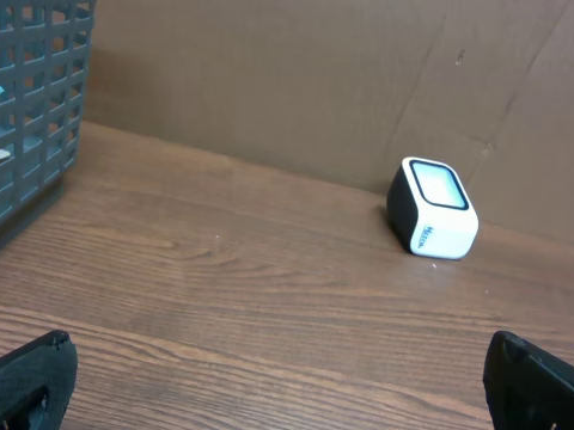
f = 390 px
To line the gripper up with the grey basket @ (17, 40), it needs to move 165 mm left.
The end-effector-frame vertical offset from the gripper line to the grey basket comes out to 65 mm up.
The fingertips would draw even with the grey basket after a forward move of 200 mm.
